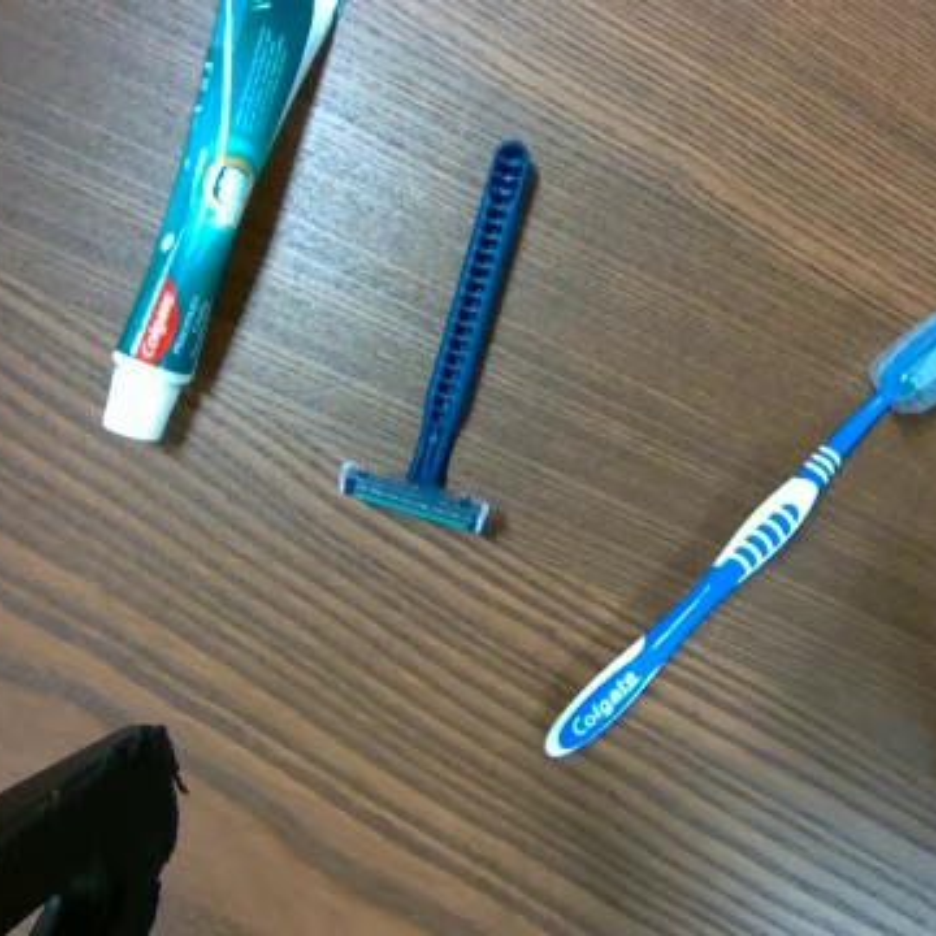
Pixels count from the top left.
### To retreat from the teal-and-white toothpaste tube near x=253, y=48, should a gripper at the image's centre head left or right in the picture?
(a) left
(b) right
b

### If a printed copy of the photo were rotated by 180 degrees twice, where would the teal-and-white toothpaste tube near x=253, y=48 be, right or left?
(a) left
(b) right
a

